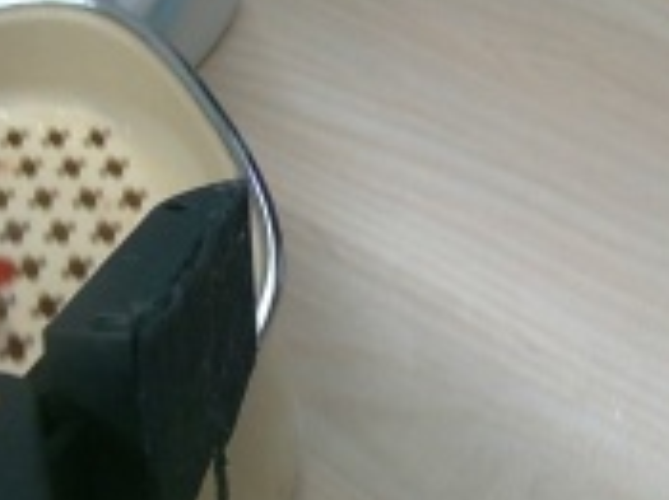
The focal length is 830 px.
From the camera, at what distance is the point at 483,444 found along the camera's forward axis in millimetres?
278

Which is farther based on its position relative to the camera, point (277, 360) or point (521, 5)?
point (521, 5)

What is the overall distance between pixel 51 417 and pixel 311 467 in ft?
0.710

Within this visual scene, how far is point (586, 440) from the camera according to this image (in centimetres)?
27.5

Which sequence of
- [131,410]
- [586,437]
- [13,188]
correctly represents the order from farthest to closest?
[586,437], [13,188], [131,410]

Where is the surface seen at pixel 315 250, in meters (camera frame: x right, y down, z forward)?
(-0.006, 0.000, 0.329)

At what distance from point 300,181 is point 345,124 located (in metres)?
0.036

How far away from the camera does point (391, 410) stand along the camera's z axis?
288 mm

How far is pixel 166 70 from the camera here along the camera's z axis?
8.23 inches

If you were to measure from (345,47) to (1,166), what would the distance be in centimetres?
20.6

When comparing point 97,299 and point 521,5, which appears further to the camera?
point 521,5

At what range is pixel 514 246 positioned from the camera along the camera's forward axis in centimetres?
32.1

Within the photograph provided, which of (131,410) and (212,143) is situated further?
(212,143)

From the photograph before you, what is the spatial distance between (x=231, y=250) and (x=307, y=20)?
0.335 meters

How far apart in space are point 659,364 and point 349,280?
0.383 ft

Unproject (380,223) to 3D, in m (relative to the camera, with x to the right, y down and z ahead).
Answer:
(0.019, -0.011, 0.333)

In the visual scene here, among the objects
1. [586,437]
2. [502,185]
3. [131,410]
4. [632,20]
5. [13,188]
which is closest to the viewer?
[131,410]

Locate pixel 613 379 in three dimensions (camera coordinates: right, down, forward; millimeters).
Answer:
(98, 46, 286)

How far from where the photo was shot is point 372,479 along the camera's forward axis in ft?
0.905

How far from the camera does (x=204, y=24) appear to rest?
14.96 inches

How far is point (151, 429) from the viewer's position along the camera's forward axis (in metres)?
0.072

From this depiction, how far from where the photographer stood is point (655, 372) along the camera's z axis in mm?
286
